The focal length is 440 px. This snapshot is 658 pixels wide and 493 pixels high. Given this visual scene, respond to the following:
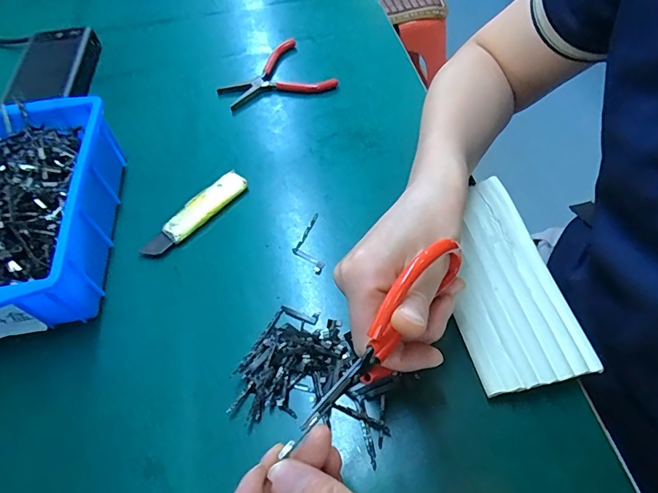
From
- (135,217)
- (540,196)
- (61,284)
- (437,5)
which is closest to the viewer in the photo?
(61,284)

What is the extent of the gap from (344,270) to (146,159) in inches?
12.15

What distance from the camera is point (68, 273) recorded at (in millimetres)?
314

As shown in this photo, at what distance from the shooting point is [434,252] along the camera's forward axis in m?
0.228

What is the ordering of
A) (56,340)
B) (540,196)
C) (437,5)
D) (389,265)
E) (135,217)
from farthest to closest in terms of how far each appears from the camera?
(437,5), (540,196), (135,217), (56,340), (389,265)

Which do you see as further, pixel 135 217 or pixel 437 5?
pixel 437 5

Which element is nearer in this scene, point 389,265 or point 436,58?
point 389,265

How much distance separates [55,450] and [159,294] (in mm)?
121

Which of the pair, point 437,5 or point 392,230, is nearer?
point 392,230

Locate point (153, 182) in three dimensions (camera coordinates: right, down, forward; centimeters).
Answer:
(-16.6, -6.1, 43.6)

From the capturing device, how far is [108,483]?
0.285 meters

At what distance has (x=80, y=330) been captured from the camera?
0.349 meters

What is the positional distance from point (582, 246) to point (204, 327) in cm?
35.4

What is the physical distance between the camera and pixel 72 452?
0.300 m

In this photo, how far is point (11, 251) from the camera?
346 millimetres

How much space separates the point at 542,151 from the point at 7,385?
59.0 cm

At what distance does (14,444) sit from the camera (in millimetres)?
307

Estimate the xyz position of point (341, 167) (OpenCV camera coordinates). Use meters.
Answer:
(0.012, -0.075, 0.423)

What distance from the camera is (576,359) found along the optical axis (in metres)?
0.281

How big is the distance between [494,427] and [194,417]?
0.196 meters

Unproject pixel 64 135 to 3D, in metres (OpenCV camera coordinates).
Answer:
(-0.235, -0.099, 0.414)

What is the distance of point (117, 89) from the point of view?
53.8 cm

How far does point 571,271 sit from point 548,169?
20.1cm
